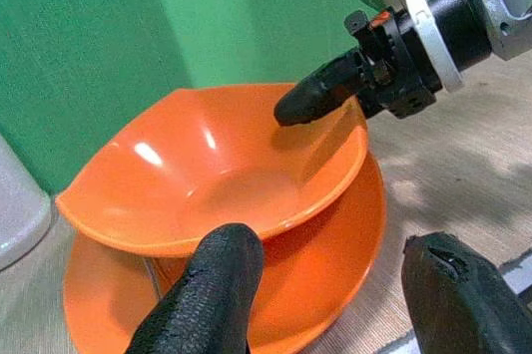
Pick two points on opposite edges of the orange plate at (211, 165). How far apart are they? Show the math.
Real size ≈ 18.6 cm
Edges: (57, 200), (365, 132)
Apparent size = √((365 - 57)² + (200 - 132)²) = 315 px
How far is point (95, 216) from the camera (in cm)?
24.4
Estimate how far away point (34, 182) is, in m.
0.354
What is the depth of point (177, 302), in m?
0.067
